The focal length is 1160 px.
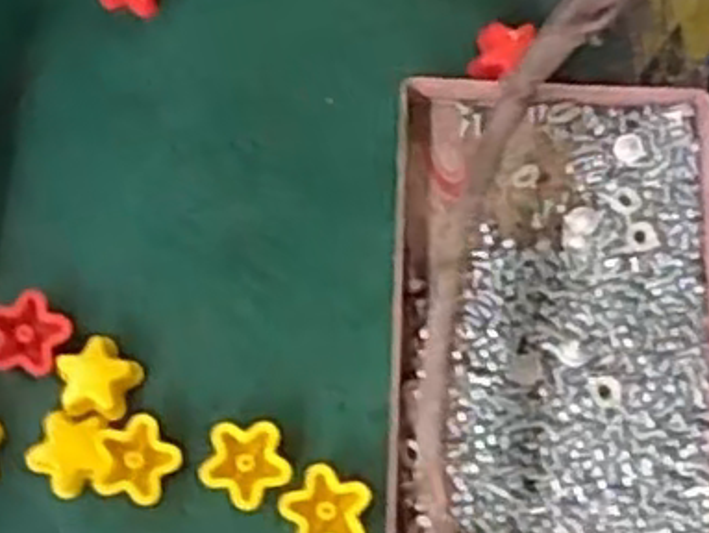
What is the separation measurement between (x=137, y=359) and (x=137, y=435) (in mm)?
27

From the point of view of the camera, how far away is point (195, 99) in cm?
39.9

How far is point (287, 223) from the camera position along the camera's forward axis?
1.302ft

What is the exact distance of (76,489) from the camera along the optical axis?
0.37 metres

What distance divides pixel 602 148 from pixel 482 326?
0.07m

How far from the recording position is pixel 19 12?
40.5 centimetres

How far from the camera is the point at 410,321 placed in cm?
38.2

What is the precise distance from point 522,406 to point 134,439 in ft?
0.41

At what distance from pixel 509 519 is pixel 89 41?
0.22 metres

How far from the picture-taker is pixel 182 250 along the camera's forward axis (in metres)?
0.39

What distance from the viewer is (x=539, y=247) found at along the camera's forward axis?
0.39 metres

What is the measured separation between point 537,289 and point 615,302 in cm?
2.6

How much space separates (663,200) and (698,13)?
0.08 metres

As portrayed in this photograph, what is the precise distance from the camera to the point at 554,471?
0.37m

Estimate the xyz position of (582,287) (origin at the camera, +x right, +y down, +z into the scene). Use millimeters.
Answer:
(75, 7, 384)

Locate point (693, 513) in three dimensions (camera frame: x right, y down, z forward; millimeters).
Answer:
(105, 77, 365)

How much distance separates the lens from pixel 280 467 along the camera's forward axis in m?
0.36

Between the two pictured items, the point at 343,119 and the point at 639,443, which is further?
the point at 343,119

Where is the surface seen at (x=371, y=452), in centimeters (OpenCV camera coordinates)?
(0.5, 6.0, 37.6)

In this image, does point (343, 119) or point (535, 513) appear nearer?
point (535, 513)
